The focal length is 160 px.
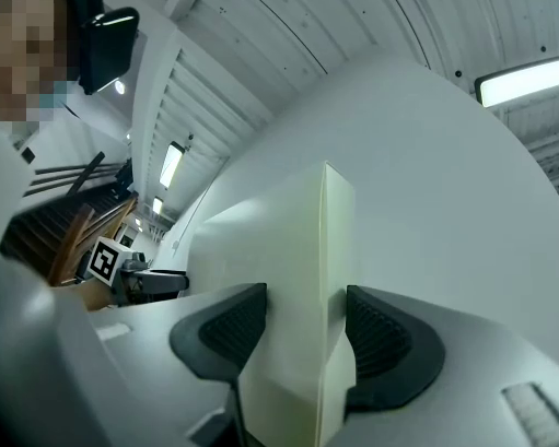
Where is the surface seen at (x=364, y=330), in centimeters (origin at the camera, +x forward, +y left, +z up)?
(6.9, -4.1, -5.5)

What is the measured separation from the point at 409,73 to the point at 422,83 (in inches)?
4.15

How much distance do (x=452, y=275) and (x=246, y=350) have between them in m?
0.18

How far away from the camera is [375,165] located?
0.773 feet

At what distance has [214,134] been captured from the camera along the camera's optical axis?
1.82 metres

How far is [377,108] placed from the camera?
299 mm

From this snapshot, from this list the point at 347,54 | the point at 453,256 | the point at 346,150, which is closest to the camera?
the point at 453,256

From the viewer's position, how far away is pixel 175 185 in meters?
3.13

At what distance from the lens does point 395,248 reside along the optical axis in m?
0.16

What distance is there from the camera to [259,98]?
1.12 meters

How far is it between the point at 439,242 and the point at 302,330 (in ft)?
0.52

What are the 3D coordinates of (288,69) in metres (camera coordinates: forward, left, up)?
(0.989, -0.026, 1.217)

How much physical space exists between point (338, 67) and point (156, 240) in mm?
6671

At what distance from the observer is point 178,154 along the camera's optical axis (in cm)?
172.9

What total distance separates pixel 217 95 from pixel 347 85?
142.7cm

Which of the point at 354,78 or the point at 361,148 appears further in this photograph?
the point at 354,78

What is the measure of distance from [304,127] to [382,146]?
1.450 ft

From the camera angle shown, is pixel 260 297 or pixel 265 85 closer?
pixel 260 297

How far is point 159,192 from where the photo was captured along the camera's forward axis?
371.3 centimetres

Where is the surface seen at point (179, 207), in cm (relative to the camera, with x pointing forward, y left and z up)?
(405.3, 259.6, 37.9)

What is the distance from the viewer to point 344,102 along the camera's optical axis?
0.46 metres

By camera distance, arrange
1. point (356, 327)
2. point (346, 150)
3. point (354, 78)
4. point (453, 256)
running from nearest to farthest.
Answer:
1. point (356, 327)
2. point (453, 256)
3. point (346, 150)
4. point (354, 78)
